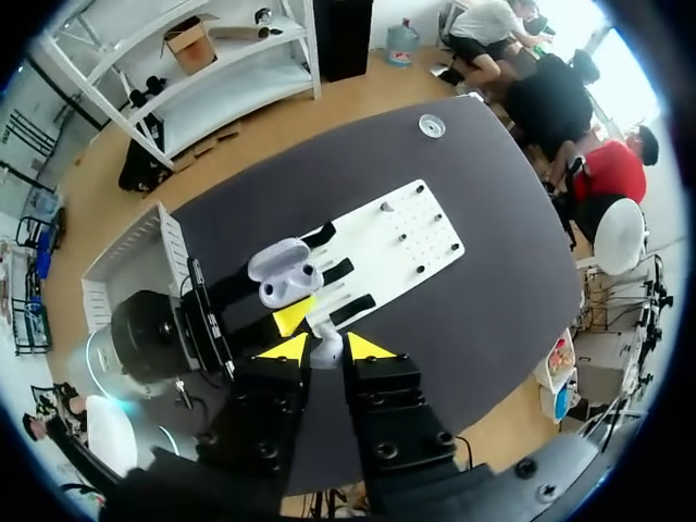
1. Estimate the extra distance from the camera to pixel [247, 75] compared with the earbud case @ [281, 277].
Approximately 105.4 cm
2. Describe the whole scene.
A wide fisheye view shows a dark grey table with a white pegboard, an open pale case and a white basket on it, with black grippers with yellow tips reaching in. Behind the table are white metal shelves holding a cardboard box. Several people are gathered near bright windows at the upper right.
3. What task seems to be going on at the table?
Robot grippers seem to be handling a small pale object next to an open case on the table.
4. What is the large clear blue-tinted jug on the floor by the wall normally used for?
It is normally used for holding drinking water, often for a water dispenser.
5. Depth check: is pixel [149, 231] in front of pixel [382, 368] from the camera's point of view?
Nope
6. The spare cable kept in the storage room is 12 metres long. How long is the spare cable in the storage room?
The spare cable is 12 metres long.
